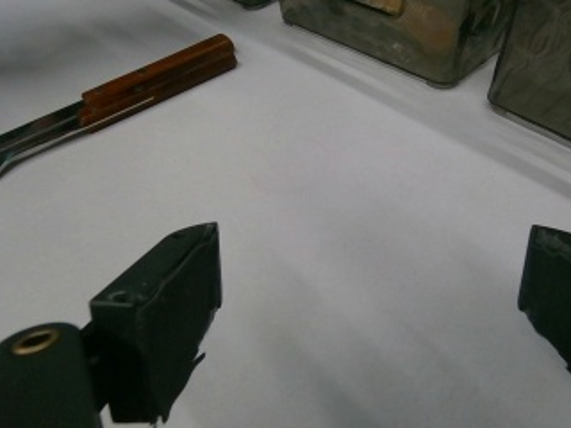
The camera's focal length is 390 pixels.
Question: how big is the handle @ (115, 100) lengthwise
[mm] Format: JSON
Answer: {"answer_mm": 98}

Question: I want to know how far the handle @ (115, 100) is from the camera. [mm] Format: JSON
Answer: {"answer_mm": 224}

